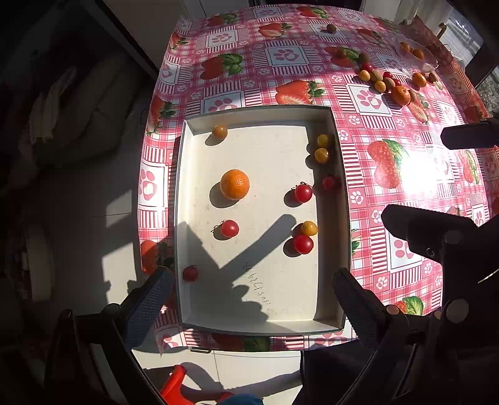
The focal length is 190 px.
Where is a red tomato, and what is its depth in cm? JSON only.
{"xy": [302, 242], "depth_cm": 22.0}
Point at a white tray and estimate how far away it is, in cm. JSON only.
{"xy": [267, 141], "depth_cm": 25.9}
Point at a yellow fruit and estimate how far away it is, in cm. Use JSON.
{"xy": [380, 86], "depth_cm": 22.9}
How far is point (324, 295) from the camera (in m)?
0.223
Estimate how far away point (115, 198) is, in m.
0.958
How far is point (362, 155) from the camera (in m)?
0.238
